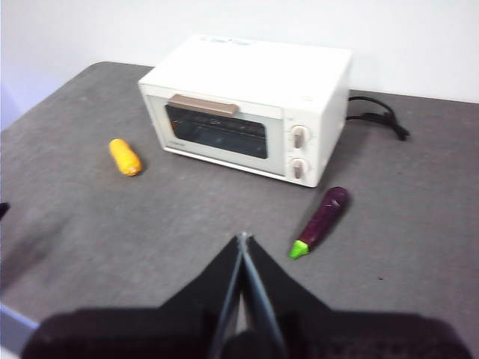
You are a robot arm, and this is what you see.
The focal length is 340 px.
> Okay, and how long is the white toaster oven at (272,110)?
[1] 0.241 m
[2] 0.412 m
[2]
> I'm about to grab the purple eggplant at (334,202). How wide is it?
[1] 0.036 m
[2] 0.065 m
[1]
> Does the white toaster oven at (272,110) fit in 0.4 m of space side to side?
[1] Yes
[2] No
[1]
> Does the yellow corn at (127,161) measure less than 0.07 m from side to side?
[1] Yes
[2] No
[1]
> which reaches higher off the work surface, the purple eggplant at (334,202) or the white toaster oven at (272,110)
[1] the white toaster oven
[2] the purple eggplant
[1]
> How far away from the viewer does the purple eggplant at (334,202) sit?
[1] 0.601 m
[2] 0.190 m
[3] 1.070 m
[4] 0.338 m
[1]
